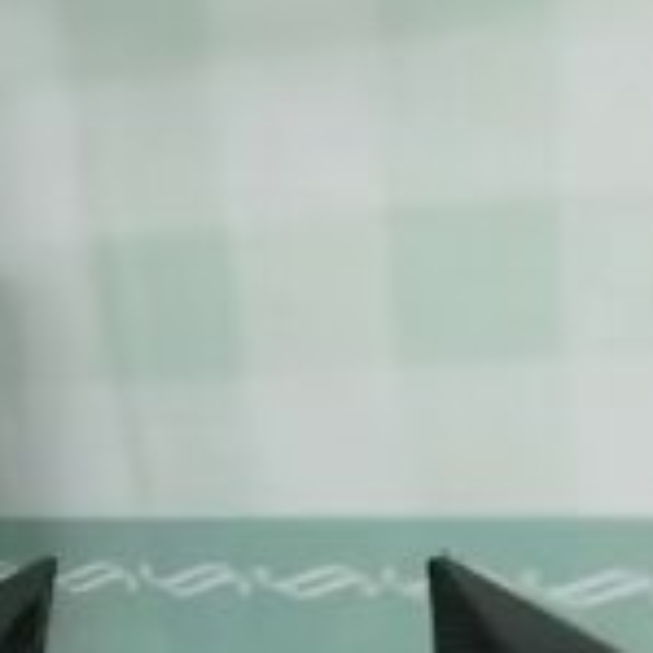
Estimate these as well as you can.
**Question:** What's the depth to point (124,151)? Reply in plain English.
**Answer:** Roughly 26.0 cm.

**Question:** Give the depth of point (120,238) relative to the camera. Reply in plain English.
**Answer:** Close to 26.5 cm.

**Question:** How far away from the viewer does point (72,107) sit? Reply in plain English.
**Answer:** It's about 26.0 cm away.

**Question:** what is distance of point (243,598) to the camera
Reply in plain English.
**Answer:** The depth is 28.0 cm.

**Question:** the depth at point (129,216)? Reply in plain English.
**Answer:** Depth: 26.3 cm.

**Question:** What's the 3D distance point (124,151) to point (6,234)? Reply in plain English.
**Answer:** I get 4.4 cm.

